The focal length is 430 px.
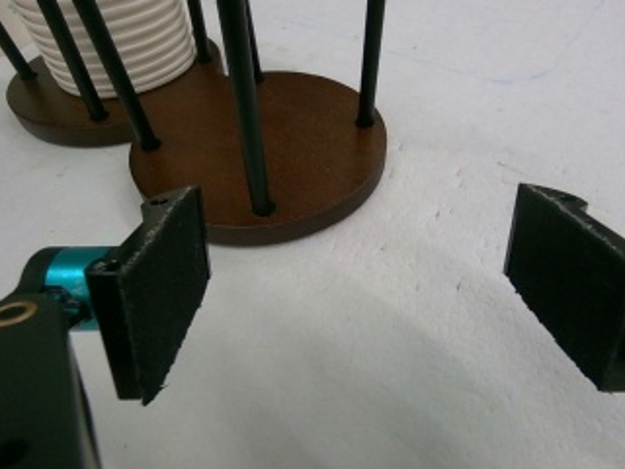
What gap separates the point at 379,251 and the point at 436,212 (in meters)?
0.030

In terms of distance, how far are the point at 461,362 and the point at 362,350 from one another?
29 millimetres

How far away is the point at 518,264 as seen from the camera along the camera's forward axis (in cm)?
10.0

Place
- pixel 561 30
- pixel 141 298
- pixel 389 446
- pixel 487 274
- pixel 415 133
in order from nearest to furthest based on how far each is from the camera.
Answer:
pixel 141 298 < pixel 389 446 < pixel 487 274 < pixel 415 133 < pixel 561 30

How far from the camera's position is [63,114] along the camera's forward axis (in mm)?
199

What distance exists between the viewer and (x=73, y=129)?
19.1cm

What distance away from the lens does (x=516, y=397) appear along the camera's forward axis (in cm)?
11.4

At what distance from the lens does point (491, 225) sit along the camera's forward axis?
0.155 meters

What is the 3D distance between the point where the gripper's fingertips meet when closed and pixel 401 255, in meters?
0.040

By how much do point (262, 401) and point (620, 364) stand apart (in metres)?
0.084

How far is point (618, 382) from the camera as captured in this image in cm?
7.4

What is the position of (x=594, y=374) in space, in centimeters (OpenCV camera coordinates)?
(5.2, 2.6, 7.6)

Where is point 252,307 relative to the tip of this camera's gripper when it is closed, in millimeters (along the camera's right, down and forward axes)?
(-31, 17, 25)

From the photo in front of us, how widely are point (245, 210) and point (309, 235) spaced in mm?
25

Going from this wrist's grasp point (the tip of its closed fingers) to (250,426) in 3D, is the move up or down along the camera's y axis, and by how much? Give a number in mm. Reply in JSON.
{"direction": "down", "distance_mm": 44}

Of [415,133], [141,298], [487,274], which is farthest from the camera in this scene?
[415,133]

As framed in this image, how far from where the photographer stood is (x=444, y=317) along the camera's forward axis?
0.429 feet

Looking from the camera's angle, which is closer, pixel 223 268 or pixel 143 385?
pixel 143 385

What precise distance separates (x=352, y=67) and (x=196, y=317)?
17.2cm

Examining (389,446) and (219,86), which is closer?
(389,446)

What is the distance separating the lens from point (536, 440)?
4.18 inches

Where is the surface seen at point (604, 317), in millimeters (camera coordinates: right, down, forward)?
(51, 15, 73)

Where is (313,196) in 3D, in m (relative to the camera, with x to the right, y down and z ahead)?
(0.000, -0.014, 0.154)

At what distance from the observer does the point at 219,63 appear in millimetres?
224

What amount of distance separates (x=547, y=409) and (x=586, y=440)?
1.1cm

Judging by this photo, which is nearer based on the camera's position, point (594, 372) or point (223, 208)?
point (594, 372)

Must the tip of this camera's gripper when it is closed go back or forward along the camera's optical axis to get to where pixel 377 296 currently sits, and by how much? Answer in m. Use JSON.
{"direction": "forward", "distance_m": 0.025}
